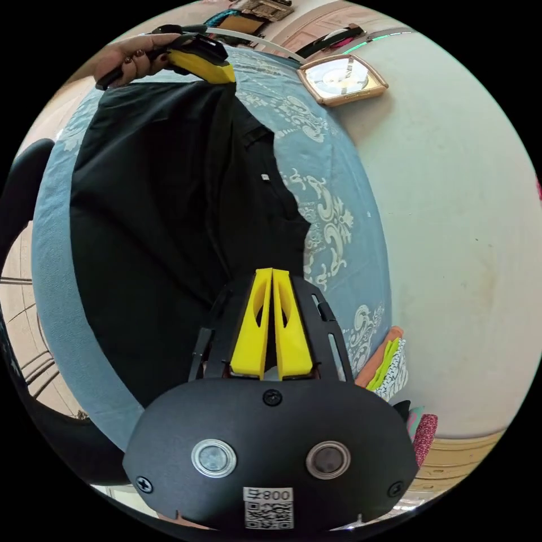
The camera sees the blue patterned bedspread at pixel (338, 226) at a depth of 486 millimeters.
distance from the point at (367, 235) to the point at (396, 178) is roughly 406 millimeters
In this image, the depth of the point at (326, 154) is roughly 488 millimeters.
From where the picture was taken, the point at (337, 180) is about 510 millimeters away.
The distance separating the point at (326, 154) and the blue patterned bedspread at pixel (338, 226) is roughly 302 millimeters.
The segment joining the point at (350, 298) and the point at (395, 319) has a length of 605 millimeters.
